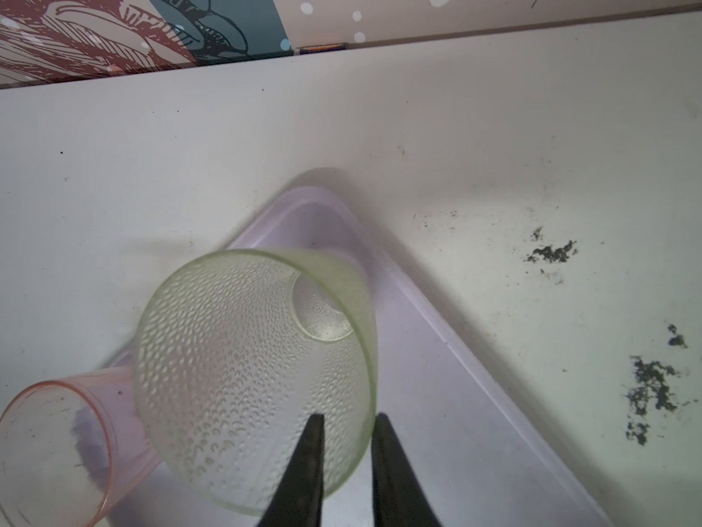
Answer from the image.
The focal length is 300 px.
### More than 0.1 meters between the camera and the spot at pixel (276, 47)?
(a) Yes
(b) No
a

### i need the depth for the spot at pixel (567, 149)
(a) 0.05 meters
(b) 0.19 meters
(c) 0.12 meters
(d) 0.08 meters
b

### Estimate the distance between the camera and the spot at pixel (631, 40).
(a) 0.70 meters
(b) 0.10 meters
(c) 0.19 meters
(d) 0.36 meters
c

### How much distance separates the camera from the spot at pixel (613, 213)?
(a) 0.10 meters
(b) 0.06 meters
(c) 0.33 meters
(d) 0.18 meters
d

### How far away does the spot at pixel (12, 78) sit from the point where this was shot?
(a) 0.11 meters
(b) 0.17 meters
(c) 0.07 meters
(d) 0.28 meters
d

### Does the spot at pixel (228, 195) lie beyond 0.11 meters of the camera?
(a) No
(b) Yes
b

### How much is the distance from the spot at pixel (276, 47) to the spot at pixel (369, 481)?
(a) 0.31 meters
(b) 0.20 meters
a

